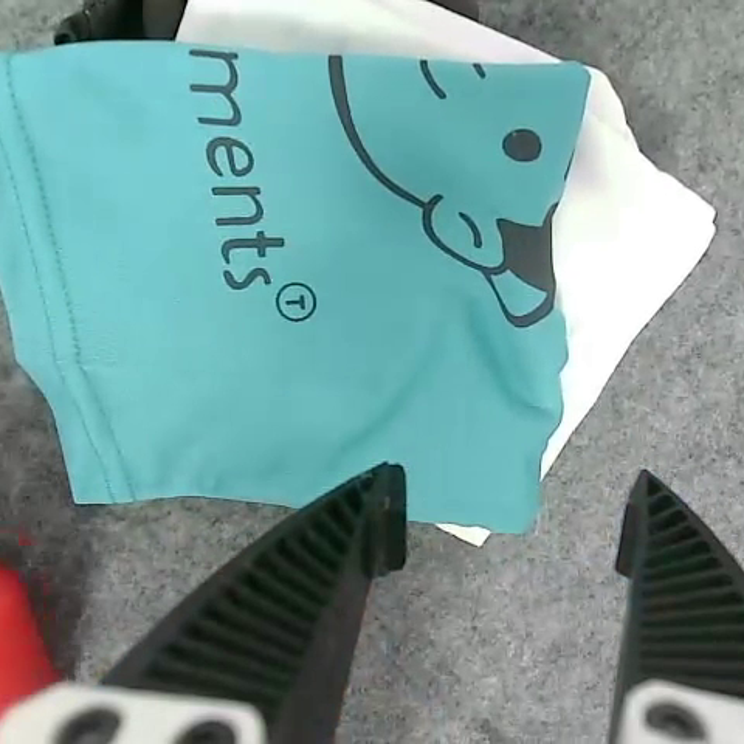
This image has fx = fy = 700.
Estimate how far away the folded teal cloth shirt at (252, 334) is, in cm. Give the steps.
Real size ≈ 13.2 cm
Opposite edges: (244, 499), (266, 55)
Size in the image = √((266 - 244)² + (499 - 55)²) = 445 px
Depth = focal length × real size / size in the image = 700 × 13.2 / 445 = 20.8 cm
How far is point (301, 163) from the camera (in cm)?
19.0
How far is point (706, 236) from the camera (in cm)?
20.7
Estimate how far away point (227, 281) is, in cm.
20.2
